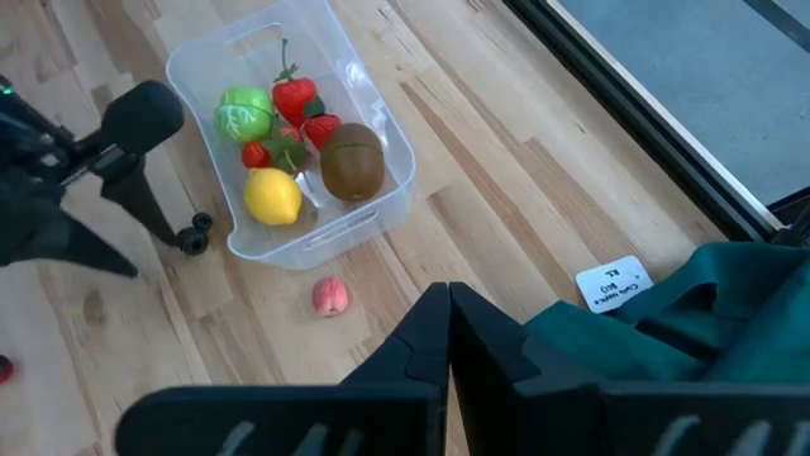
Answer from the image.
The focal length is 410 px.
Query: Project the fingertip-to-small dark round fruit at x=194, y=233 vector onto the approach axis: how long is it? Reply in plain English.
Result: 0.243 meters from the fingertips.
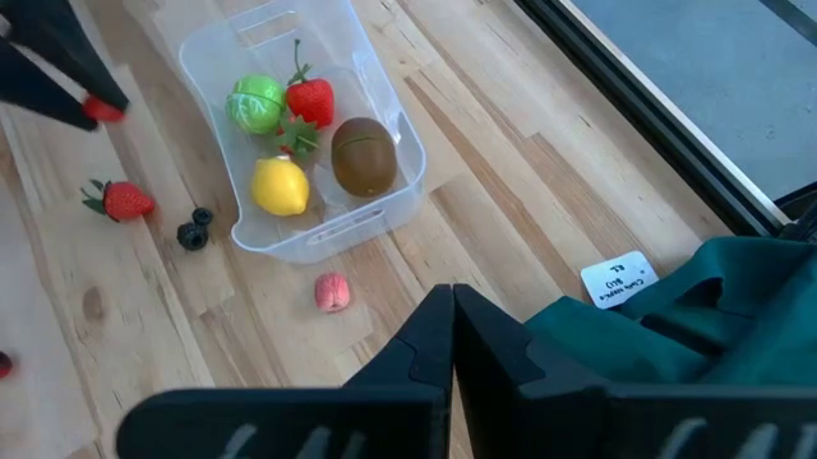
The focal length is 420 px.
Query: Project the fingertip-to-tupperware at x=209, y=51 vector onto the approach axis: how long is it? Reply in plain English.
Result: 0.341 meters from the fingertips.
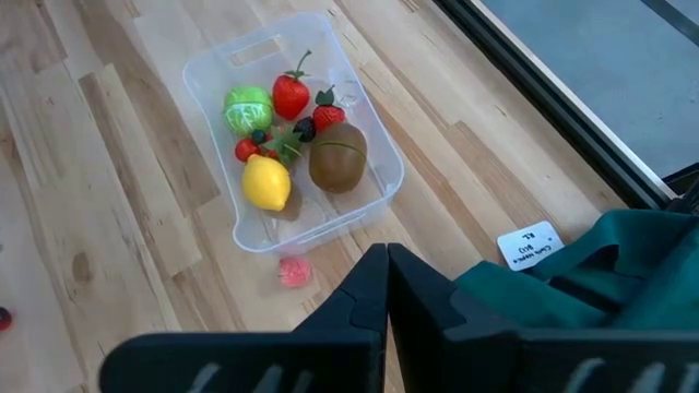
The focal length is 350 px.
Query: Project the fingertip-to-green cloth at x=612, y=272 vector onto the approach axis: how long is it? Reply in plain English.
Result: 0.175 meters from the fingertips.
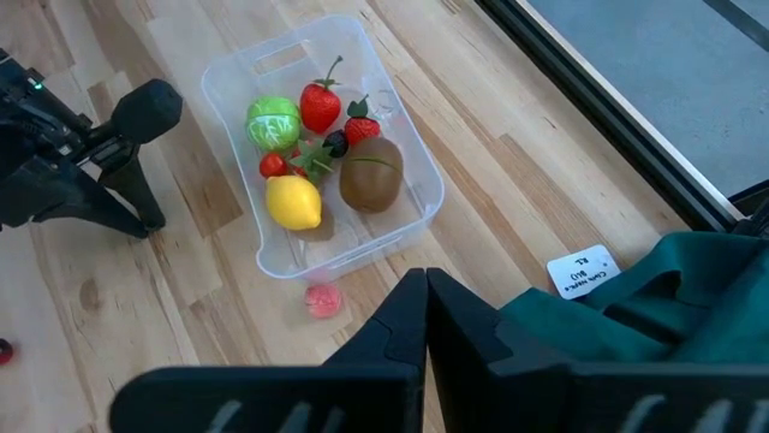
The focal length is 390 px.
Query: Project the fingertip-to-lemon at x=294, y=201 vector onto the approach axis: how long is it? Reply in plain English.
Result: 0.212 meters from the fingertips.
